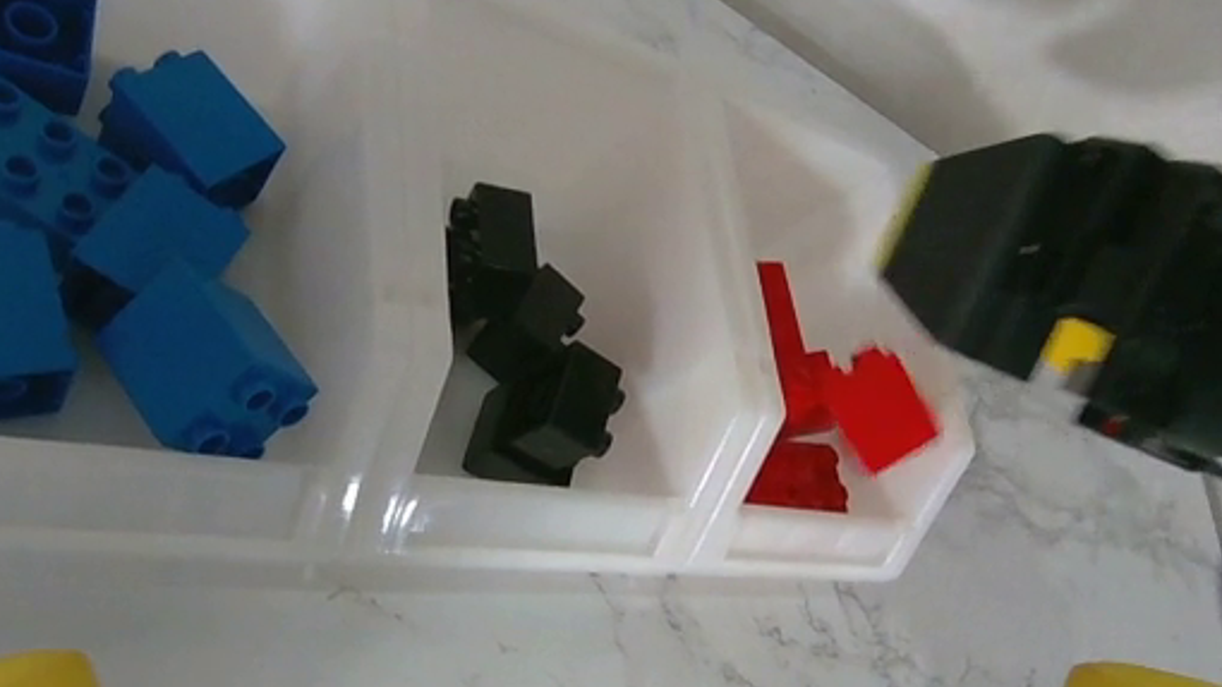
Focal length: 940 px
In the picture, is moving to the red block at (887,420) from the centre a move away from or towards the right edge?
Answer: towards
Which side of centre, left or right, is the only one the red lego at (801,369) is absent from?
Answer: left
